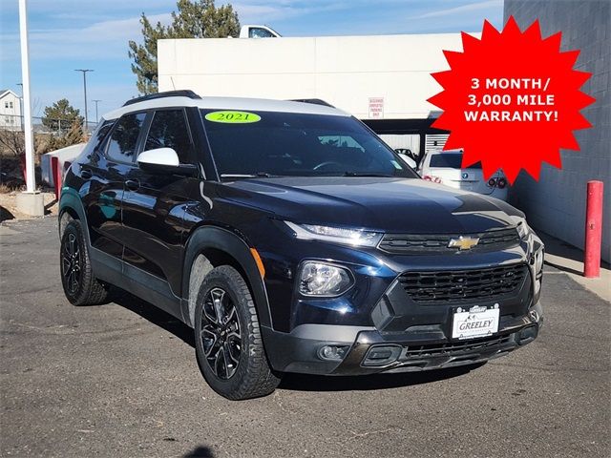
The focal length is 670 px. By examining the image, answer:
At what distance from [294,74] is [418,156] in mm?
12725

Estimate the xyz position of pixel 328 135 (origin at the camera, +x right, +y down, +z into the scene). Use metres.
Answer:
(0.18, -0.73, 5.22)

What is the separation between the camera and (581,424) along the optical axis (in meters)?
3.95

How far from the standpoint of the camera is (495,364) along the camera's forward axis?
196 inches

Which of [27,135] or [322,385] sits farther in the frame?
[27,135]

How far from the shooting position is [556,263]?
9.45 meters

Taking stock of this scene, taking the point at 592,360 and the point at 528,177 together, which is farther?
the point at 528,177

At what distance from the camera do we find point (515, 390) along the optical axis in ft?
14.6

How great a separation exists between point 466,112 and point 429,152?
178 cm

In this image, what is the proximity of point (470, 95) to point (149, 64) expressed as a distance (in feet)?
95.4

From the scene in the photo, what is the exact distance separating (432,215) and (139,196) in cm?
237

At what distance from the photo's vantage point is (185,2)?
40250 mm

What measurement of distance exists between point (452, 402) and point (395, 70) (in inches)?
779

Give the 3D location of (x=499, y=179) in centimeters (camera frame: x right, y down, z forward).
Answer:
(376, -95, 1298)

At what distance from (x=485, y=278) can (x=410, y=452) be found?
1037mm

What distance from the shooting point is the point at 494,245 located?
385cm

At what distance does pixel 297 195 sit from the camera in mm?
3924

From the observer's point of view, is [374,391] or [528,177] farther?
[528,177]

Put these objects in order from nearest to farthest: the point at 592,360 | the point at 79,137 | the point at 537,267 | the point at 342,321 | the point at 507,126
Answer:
the point at 342,321 < the point at 537,267 < the point at 592,360 < the point at 507,126 < the point at 79,137

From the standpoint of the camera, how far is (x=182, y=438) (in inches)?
143

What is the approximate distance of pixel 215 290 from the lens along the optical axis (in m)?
4.14

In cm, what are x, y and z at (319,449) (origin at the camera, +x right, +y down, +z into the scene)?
(7, 116, 352)

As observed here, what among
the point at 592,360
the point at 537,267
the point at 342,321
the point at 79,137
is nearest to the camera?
the point at 342,321
